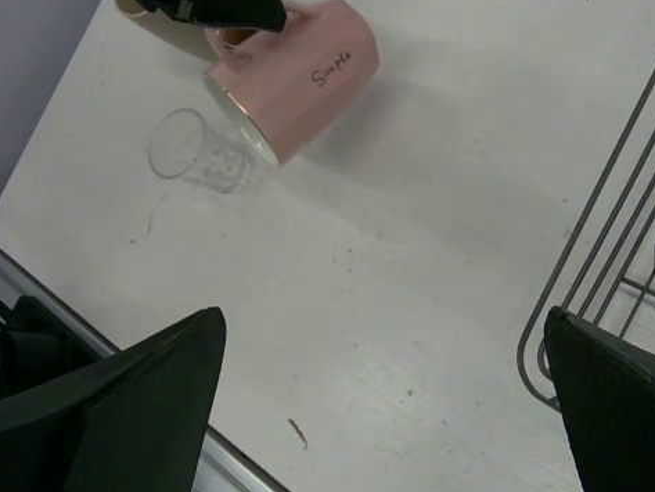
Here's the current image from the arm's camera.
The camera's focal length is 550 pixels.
Operator: If this image were rotated 180 degrees, which side of the pale pink cup near (x=292, y=78) would the gripper be on, left or right?
Robot: Left.
Operator: To push the pale pink cup near (x=292, y=78) away from the gripper, which side of it should your hand go on, right or left, as seen from the camera?
Robot: Right.
